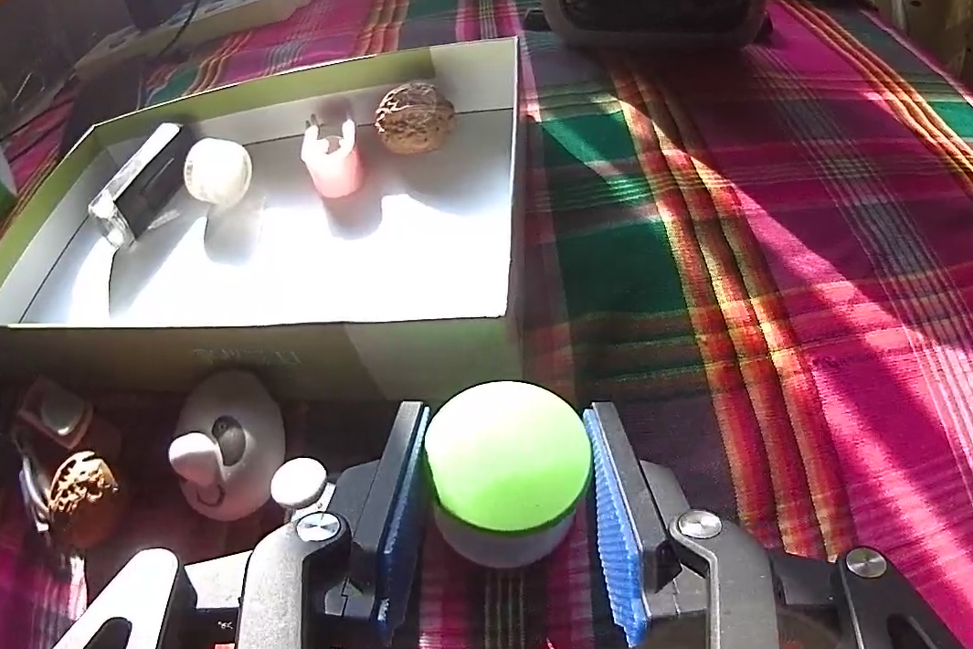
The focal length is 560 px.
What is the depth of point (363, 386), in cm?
14.5
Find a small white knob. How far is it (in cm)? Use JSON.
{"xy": [300, 484], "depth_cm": 10.7}
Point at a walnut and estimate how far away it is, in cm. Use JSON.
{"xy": [416, 116], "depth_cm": 21.2}
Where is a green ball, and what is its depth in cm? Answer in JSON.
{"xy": [507, 450], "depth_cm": 10.7}
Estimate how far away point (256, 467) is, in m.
0.122
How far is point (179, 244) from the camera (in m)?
0.215
